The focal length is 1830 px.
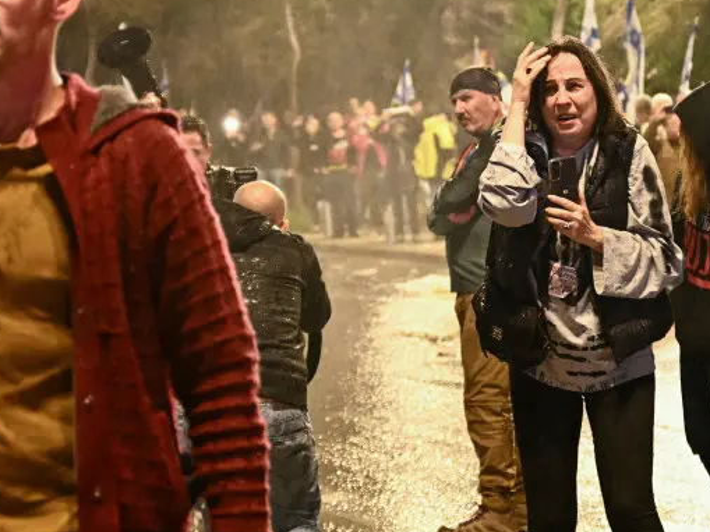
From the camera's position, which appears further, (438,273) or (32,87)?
(438,273)

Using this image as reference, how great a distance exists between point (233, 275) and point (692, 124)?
158 inches

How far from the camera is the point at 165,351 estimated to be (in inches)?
124

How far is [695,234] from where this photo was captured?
7.18m

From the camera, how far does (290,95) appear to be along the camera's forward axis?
4463 cm

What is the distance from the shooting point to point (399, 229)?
32.9m

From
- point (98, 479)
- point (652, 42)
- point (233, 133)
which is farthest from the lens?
point (233, 133)

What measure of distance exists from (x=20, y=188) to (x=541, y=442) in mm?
2823

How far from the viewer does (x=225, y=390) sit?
311cm

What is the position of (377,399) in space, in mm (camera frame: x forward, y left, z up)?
(13184, -162, -958)

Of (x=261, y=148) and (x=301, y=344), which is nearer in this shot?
(x=301, y=344)

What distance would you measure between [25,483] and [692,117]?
430 centimetres

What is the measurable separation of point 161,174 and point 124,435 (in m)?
0.45

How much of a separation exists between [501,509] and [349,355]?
750 cm

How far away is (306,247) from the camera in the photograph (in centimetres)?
699

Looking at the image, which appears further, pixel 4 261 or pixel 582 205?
pixel 582 205

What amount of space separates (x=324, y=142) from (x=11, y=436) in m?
32.1

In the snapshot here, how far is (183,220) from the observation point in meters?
3.11

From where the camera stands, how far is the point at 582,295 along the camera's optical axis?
5.65 m

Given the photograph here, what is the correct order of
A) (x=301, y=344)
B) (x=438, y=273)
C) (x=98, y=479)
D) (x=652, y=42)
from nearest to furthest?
(x=98, y=479) < (x=301, y=344) < (x=438, y=273) < (x=652, y=42)

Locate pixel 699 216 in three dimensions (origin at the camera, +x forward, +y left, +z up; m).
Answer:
(7.11, -1.35, 0.19)

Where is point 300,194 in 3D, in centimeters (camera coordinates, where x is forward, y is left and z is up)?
(3594, 106, 141)

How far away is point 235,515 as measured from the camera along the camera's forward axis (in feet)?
10.1
